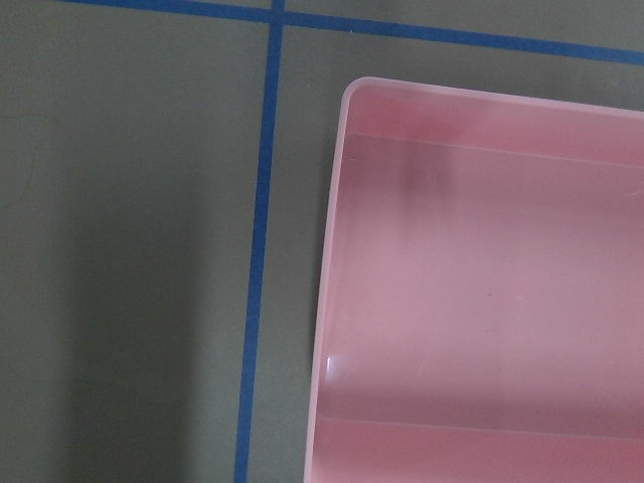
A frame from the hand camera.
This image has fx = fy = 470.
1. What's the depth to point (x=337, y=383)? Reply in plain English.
I'd say 35.7 cm.
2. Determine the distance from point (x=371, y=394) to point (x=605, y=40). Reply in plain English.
I'd say 33.2 cm.
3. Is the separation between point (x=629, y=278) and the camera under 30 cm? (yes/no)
no
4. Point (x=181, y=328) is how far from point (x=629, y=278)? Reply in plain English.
That's roughly 35.3 cm.
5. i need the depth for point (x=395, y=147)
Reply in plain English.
Approximately 35.3 cm.
